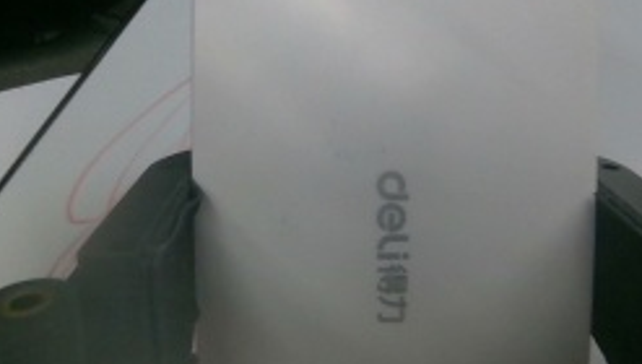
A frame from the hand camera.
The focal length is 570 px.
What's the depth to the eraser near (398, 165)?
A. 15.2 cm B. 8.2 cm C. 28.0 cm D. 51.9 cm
B. 8.2 cm
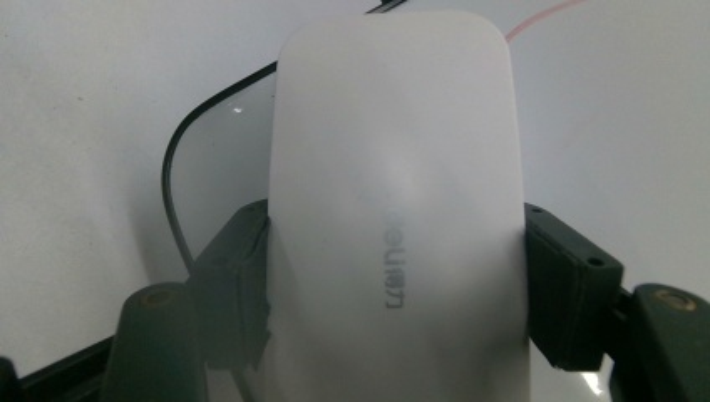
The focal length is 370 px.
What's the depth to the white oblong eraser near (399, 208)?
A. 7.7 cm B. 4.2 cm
A. 7.7 cm
